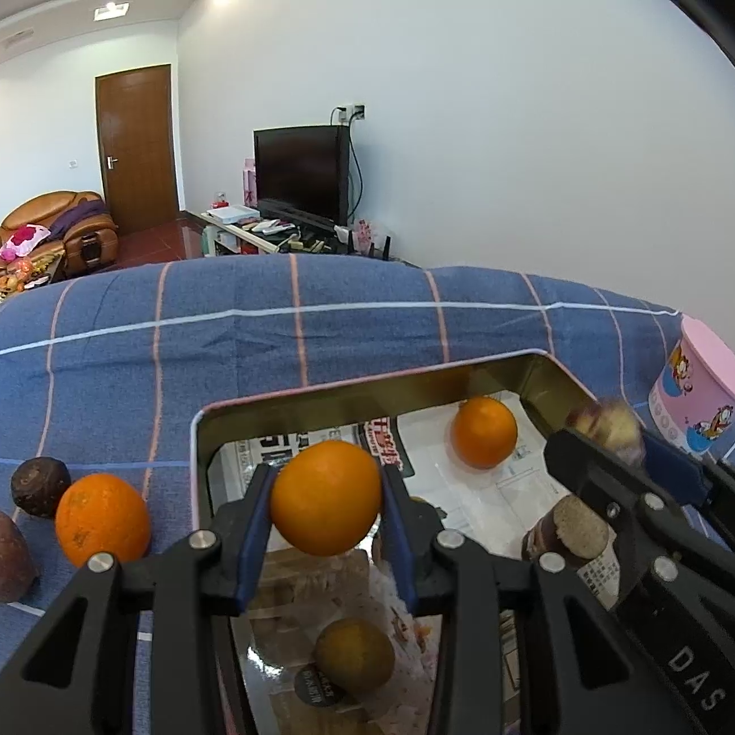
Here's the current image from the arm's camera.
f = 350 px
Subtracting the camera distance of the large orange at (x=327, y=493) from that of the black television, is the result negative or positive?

Positive.

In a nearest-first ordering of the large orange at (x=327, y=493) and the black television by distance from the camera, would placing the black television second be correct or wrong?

Correct.

